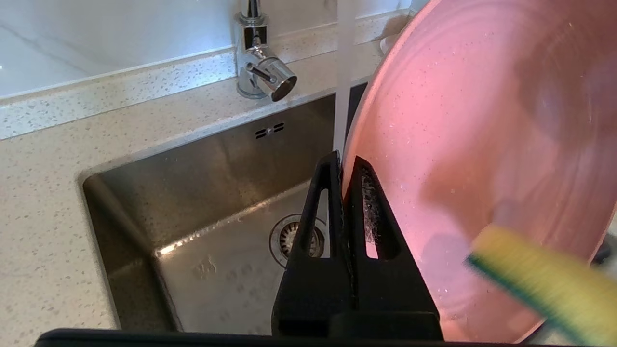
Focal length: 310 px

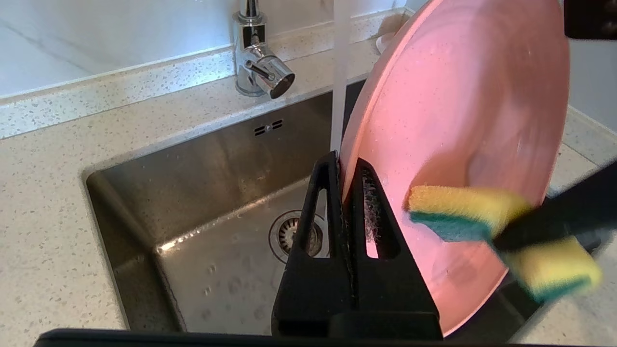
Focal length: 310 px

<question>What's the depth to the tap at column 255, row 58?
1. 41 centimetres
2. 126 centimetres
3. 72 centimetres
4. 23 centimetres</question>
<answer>1</answer>
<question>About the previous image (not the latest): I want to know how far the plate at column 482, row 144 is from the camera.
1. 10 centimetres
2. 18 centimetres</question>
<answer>2</answer>
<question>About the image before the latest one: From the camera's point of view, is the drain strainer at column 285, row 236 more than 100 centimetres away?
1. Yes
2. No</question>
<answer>2</answer>
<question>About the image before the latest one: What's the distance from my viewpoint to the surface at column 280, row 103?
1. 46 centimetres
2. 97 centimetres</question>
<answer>1</answer>
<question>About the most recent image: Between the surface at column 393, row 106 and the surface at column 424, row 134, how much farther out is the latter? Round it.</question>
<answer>3 centimetres</answer>
